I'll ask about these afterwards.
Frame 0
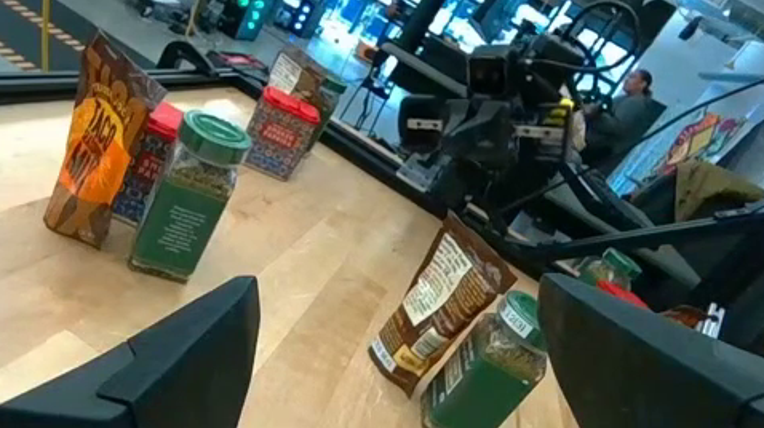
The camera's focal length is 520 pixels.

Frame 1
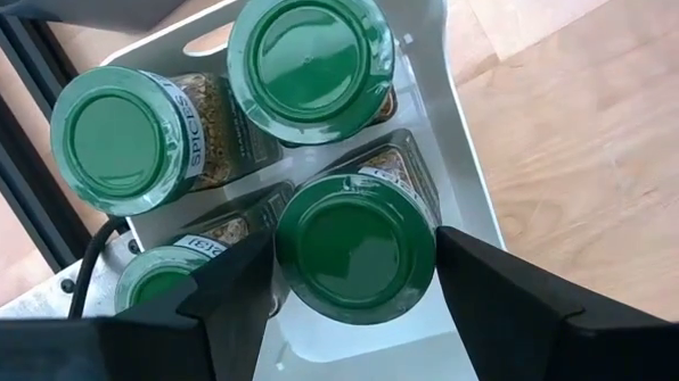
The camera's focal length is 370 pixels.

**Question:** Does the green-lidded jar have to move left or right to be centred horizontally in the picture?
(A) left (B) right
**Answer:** B

